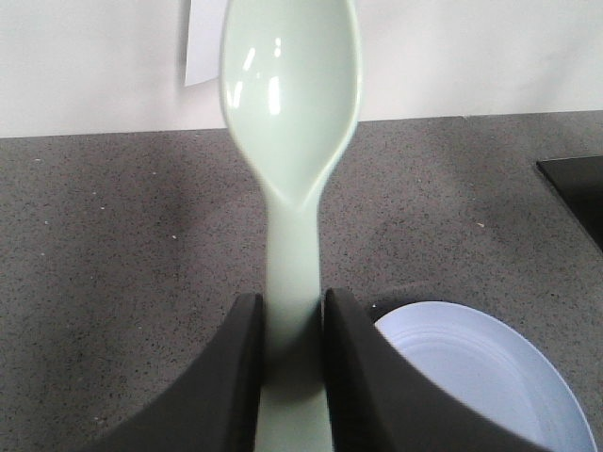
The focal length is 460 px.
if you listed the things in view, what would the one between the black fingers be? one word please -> spoon
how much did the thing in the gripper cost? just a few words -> can't tell from a photo
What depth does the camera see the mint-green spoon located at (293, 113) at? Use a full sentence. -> The camera depth at the mint-green spoon located at (293, 113) is 5.6 inches.
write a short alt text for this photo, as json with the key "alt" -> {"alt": "a pale green spoon between black gripper fingers, above a dark speckled countertop with a pale lavender dish"}
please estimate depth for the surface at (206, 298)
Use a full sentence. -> Relative to the camera, the surface at (206, 298) sits at a depth of 17.1 inches.
